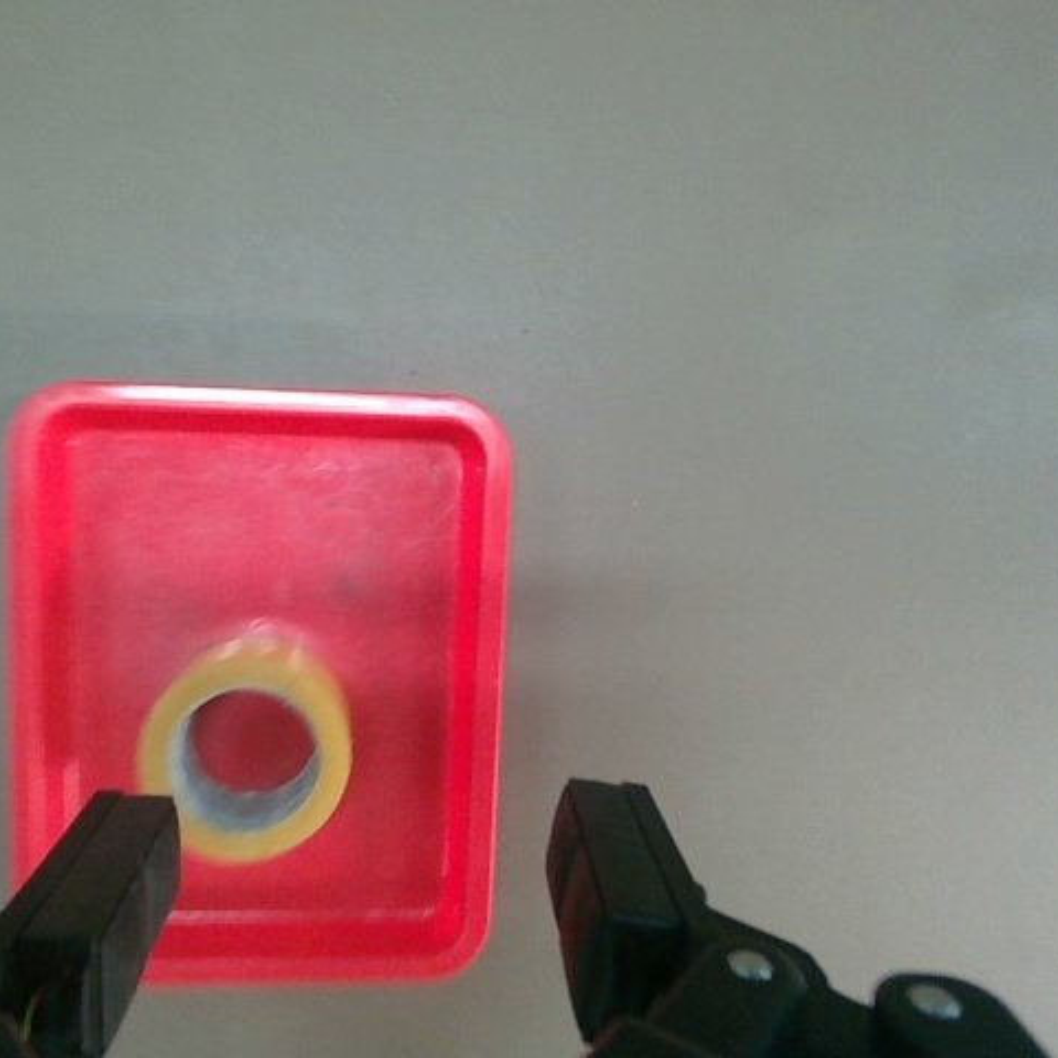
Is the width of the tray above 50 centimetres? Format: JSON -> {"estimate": false}
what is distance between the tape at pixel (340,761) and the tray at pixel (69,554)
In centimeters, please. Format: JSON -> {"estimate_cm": 18.9}
